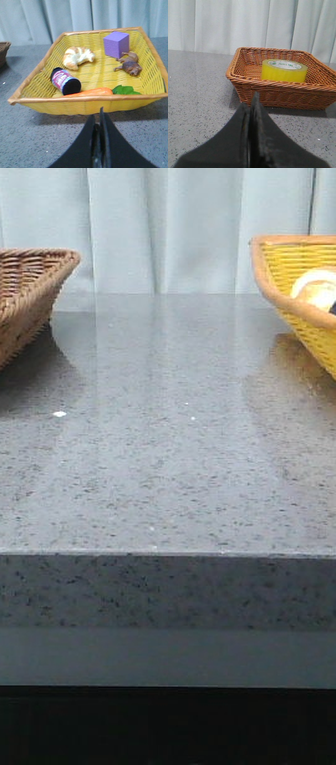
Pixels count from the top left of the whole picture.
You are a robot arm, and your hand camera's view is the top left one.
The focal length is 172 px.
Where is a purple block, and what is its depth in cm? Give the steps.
Location: (116, 44)
Opposite edges: (104, 44), (129, 44)
Size in the image = 129 − 104 = 25 px
Physical size ≈ 8.0 cm
Depth = focal length × physical size ÷ size in the image = 172 × 8.0 ÷ 25 = 55.0 cm
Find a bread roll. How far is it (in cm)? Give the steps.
Location: (77, 57)
Opposite edges: (63, 64), (90, 50)
Size in the image = √((90 − 63)² + (64 − 50)²) = 30 px
Physical size ≈ 9.5 cm
Depth = focal length × physical size ÷ size in the image = 172 × 9.5 ÷ 30 = 54.5 cm
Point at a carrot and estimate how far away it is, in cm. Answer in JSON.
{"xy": [91, 91], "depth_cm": 34.2}
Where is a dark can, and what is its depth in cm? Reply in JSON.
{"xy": [65, 81], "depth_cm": 37.0}
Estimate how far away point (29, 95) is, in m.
0.345
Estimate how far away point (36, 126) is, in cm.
33.6
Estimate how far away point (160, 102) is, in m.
0.364
